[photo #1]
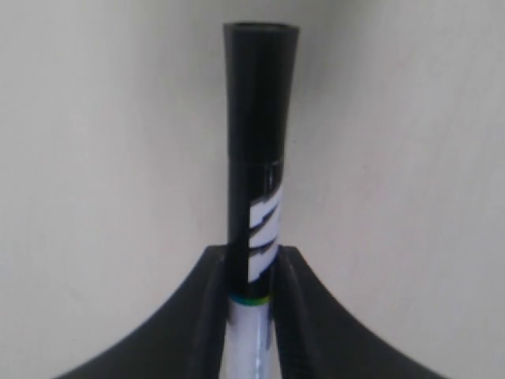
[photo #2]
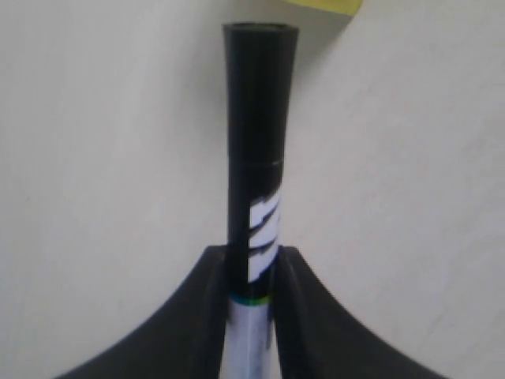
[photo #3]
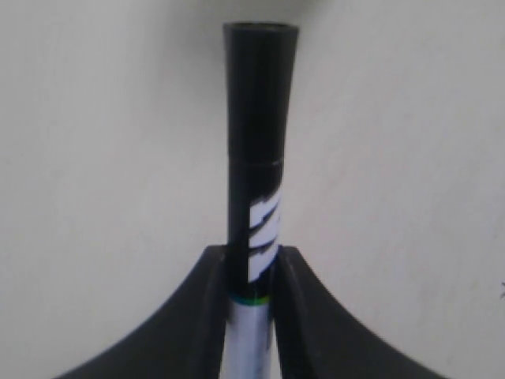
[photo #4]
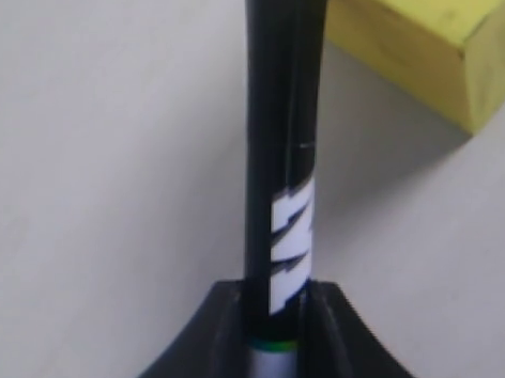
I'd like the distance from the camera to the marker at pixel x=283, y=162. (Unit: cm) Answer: 8.5 cm
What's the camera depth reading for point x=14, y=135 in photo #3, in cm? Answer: 22.2 cm
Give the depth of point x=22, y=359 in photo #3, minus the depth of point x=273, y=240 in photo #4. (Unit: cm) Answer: 18.7 cm
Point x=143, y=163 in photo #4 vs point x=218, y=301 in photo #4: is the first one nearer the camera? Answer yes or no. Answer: No
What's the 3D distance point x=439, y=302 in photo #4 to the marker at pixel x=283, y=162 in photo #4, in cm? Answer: 6.9 cm
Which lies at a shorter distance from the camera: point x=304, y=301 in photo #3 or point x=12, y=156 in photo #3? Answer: Point x=304, y=301 in photo #3
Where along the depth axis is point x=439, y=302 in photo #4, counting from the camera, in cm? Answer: 13.0 cm
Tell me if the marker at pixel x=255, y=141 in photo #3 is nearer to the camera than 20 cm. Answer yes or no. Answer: Yes
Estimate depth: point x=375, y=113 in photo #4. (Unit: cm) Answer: 14.4 cm
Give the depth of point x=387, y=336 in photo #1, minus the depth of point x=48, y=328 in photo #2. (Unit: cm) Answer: -22.8 cm
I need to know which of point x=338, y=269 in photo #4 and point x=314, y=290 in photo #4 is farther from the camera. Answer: Point x=338, y=269 in photo #4
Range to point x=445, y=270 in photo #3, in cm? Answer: 16.9 cm
